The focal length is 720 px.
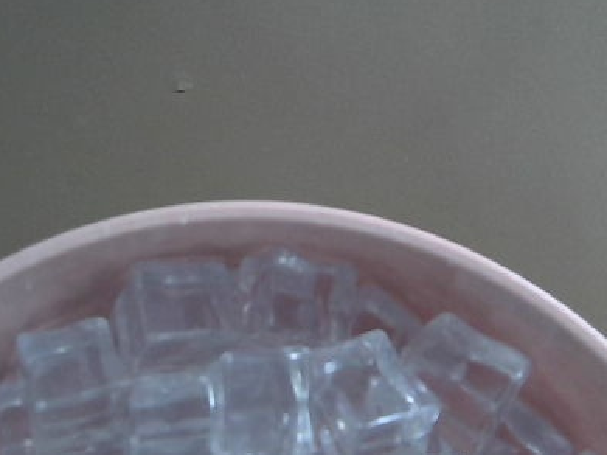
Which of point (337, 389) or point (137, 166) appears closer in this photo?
point (337, 389)

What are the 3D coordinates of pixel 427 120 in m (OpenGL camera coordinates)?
(0.041, 0.035, -0.236)

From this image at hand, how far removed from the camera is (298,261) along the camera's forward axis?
17.0 centimetres

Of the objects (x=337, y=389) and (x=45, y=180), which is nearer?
(x=337, y=389)

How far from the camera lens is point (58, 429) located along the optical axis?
0.576 ft

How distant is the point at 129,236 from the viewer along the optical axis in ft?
0.457

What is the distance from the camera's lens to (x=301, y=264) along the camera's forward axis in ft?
0.562

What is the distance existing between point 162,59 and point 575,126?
0.454 ft

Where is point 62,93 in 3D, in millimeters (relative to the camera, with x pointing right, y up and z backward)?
(-80, 44, -234)

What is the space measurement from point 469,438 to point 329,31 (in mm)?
134

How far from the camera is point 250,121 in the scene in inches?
9.26

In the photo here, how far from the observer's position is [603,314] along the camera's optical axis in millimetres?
237

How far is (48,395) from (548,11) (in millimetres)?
192

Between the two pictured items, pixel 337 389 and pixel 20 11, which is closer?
pixel 337 389

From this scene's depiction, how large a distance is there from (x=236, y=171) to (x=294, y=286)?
0.242ft

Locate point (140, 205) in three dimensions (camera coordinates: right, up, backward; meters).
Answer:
(-0.054, 0.007, -0.235)

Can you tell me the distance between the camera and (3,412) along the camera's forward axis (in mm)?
177

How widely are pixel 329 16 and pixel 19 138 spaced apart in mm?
111

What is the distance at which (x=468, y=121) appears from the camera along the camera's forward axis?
0.776ft

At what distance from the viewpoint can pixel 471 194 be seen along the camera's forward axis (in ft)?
0.776
